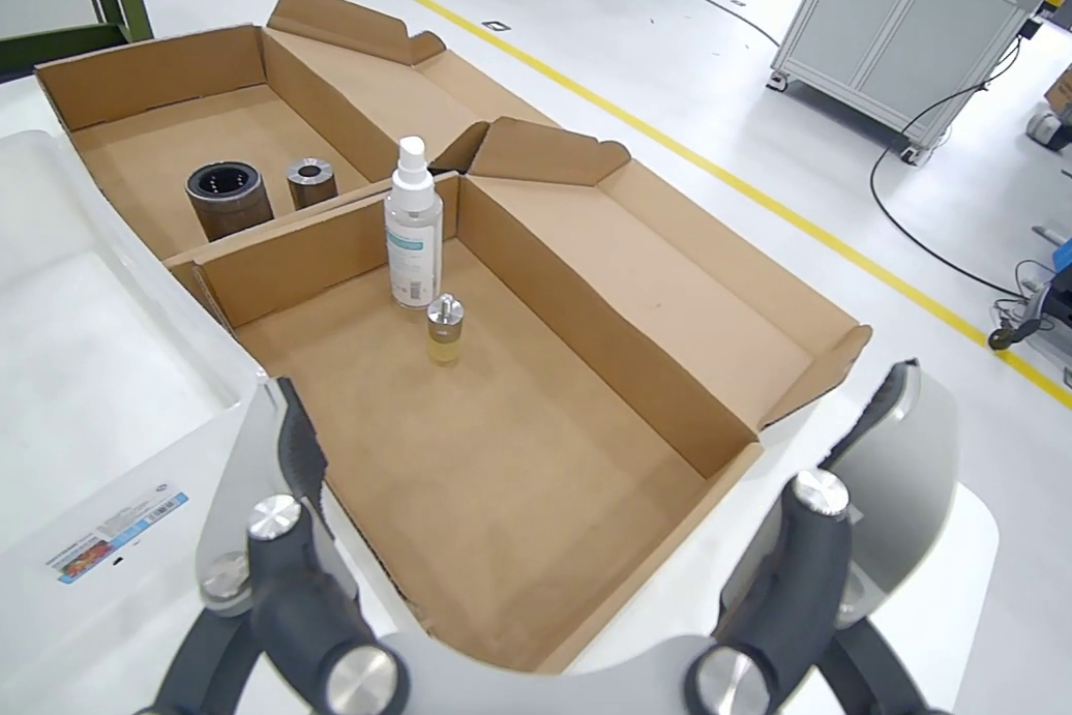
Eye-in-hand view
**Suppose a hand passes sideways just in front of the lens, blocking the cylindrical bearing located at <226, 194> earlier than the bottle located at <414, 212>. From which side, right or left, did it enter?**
left

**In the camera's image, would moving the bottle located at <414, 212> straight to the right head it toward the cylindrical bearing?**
no

